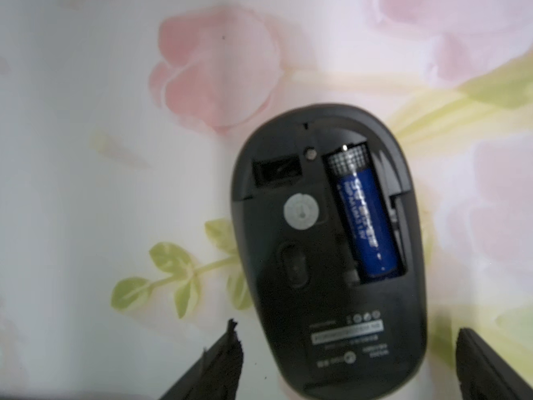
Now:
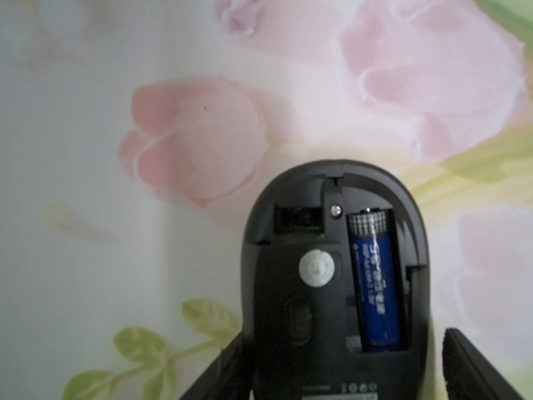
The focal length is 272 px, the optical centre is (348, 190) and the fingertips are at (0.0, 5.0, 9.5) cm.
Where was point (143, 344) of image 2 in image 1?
[173, 257]
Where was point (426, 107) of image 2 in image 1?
[445, 27]
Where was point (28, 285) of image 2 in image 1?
[81, 203]
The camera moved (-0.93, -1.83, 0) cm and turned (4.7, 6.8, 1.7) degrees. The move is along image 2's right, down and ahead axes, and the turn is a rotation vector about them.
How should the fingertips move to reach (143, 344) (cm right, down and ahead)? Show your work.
In image 1: (173, 257)
Lens distortion: small, but non-square pixels can throw off triangulation
Depth by eye ≈ 11.4 cm
Right of the camera ≈ -8.6 cm
Down from the camera ≈ 6.0 cm
Offset = (right, down, depth) - fingertips = (-8.6, 6.0, 11.4) - (0.0, 5.0, 9.5) = (-8.6, 1.0, 1.9) cm
Is that point where the fingertips would close? no
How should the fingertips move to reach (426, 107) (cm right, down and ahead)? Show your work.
In image 1: (445, 27)
Lens distortion: small
Without the rotation = (445, 27) rotated by (-4.7, -6.8, -1.7) degrees = (402, 58)
Shift in y = 58 - 107 = -49 px
Pixels from centre = 58 - 190 = -132 px
Depth = (focal length * move down - pixels from centre * move ahead) / shift = (272 * (-1.83) - (-132) * 0) / (-49) = (-497.76 - 0) / (-49) = -497.76 / (-49) = 10.2 cm
Right of the camera ≈ 2.9 cm
Down from the camera ≈ -2.9 cm
Offset = (right, down, depth) - fingertips = (2.9, -2.9, 10.2) - (0.0, 5.0, 9.5) = (2.9, -7.9, 0.7) cm
Is that point where the fingertips would close? no
